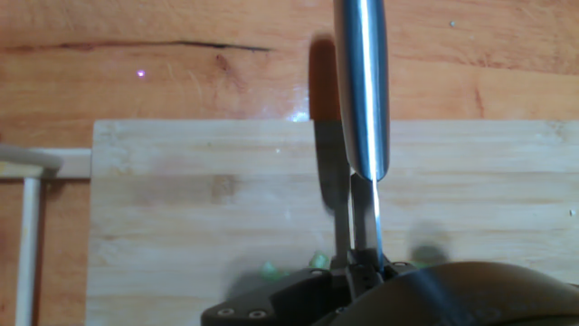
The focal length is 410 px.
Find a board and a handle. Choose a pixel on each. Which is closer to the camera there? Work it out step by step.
Board: pixel (220, 193), depth ≈ 26.2 cm
Handle: pixel (358, 14), depth ≈ 16.4 cm
Compare the depths: 16.4 < 26.2
Answer: handle
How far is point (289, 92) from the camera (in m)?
0.289
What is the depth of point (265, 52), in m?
0.291
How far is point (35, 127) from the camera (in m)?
0.278
